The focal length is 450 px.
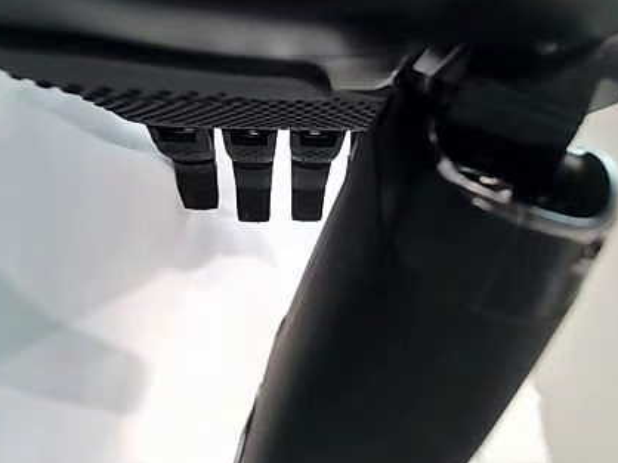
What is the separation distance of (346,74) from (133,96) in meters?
0.037

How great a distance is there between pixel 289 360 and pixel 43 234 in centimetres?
11.1

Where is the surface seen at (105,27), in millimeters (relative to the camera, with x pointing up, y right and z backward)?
(26, -26, -55)

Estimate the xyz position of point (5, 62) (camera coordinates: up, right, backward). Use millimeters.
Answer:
(23, -41, -58)

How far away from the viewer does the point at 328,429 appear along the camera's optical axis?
7.9 cm

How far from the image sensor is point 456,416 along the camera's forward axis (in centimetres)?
7.4

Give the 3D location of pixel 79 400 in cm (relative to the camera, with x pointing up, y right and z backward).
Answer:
(-5.7, -7.8, -15.1)

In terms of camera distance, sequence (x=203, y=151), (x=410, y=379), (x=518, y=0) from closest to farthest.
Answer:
(x=518, y=0)
(x=410, y=379)
(x=203, y=151)

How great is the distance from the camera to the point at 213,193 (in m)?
0.149

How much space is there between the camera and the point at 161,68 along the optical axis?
0.062 m

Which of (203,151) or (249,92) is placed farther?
(203,151)

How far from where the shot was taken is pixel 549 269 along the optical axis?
6.2 centimetres

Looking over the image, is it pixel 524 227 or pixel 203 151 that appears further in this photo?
pixel 203 151

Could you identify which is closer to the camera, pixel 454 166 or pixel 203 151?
pixel 454 166

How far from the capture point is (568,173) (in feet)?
0.216

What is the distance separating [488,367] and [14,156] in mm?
152

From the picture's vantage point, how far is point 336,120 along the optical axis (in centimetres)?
8.5

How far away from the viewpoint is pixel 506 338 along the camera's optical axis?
6.7cm

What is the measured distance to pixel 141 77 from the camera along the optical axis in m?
0.065

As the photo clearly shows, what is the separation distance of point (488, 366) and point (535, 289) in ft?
0.047

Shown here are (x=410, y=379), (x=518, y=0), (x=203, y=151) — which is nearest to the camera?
(x=518, y=0)

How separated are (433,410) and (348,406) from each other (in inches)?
0.53

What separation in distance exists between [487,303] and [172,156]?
0.095m
